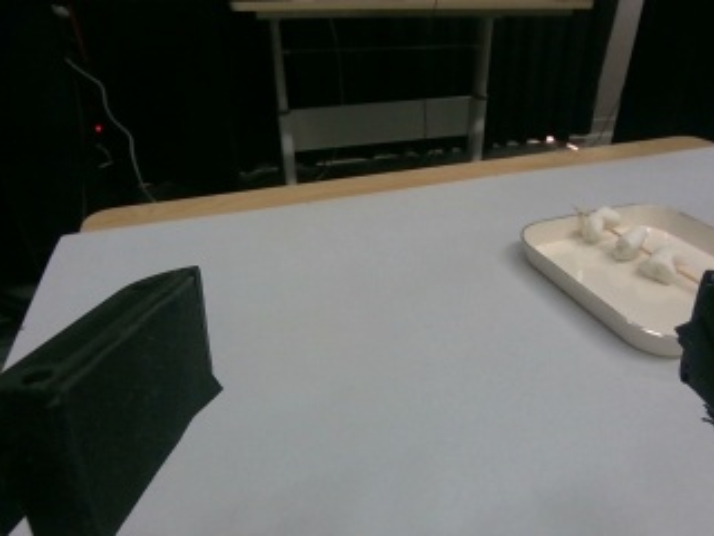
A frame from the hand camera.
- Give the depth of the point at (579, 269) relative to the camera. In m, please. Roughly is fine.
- 0.33m
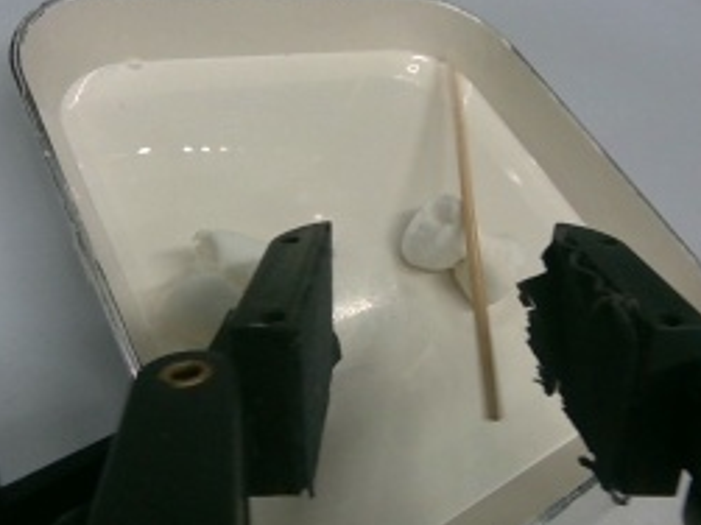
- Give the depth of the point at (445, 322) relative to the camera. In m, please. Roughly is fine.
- 0.15m
